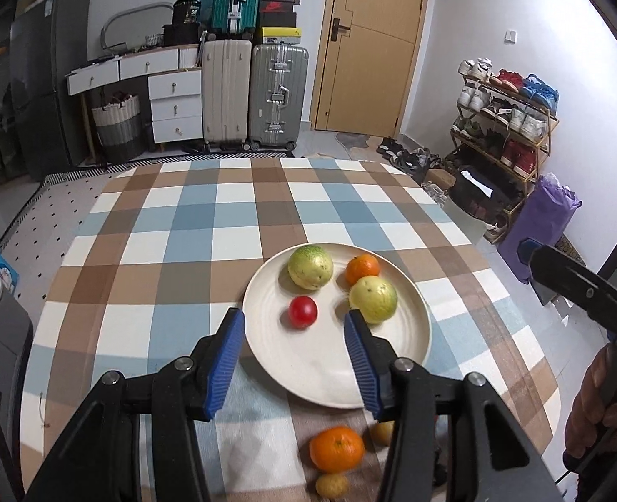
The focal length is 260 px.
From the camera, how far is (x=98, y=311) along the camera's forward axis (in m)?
0.217

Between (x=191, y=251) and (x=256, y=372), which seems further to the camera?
(x=191, y=251)

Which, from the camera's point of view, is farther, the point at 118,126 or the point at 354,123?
the point at 354,123

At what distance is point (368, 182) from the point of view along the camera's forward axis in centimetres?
53.0

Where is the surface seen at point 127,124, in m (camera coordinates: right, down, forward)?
(-1.183, -0.838, 1.232)

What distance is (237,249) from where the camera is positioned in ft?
1.075

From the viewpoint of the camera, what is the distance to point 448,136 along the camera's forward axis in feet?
5.983

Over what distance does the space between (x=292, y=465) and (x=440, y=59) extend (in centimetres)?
270.5

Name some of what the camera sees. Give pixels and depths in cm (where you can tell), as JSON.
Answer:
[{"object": "checked worktop", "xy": [202, 245], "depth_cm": 32.3}, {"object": "green guava", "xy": [310, 267], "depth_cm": 26.1}, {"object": "plate", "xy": [409, 354]}, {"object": "orange", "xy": [362, 269], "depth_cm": 28.2}, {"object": "tomato", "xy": [302, 312], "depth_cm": 24.2}]

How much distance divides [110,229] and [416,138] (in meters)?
2.607

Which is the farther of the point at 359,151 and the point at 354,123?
the point at 354,123

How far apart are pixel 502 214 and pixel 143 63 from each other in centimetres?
231.7

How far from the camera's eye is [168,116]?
4.293ft

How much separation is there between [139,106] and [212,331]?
1826mm

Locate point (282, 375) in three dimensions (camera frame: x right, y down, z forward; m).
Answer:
(-0.021, 0.109, 0.206)

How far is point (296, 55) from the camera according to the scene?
124.1cm

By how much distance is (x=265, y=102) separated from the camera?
1.426 metres

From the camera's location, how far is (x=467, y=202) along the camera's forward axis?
2.826 feet
